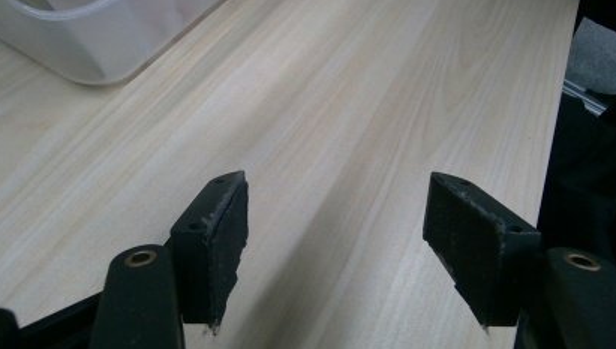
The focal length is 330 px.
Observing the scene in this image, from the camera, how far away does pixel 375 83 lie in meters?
0.20

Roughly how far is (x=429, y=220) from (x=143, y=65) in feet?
0.55

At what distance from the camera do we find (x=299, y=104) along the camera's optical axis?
18.4 centimetres

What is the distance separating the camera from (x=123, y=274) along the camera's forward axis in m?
0.06

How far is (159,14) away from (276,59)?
0.217ft

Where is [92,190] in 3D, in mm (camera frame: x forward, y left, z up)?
(146, 97, -7)

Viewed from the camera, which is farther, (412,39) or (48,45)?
(412,39)

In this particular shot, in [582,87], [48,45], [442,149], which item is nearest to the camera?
[48,45]

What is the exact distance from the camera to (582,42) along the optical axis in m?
1.41

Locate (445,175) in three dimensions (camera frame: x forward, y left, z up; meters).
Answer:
(0.095, -0.041, 0.000)

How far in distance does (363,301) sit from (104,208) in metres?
0.12

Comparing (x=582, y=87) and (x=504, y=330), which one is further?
(x=582, y=87)

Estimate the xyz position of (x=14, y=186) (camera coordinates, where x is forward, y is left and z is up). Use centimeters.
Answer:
(14.1, 12.8, -0.5)

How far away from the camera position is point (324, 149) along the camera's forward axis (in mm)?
174

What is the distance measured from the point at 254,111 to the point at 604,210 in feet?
0.89

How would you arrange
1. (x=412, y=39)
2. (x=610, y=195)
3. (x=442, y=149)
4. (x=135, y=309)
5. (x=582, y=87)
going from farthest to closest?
(x=582, y=87) → (x=610, y=195) → (x=412, y=39) → (x=442, y=149) → (x=135, y=309)

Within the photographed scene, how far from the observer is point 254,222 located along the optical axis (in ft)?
0.49

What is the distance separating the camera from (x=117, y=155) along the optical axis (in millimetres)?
155

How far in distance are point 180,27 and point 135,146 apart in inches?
2.89

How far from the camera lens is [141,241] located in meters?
0.14

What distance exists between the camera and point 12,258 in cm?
12.9

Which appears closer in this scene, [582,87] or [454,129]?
[454,129]

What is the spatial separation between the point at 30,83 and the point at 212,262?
16.6 centimetres
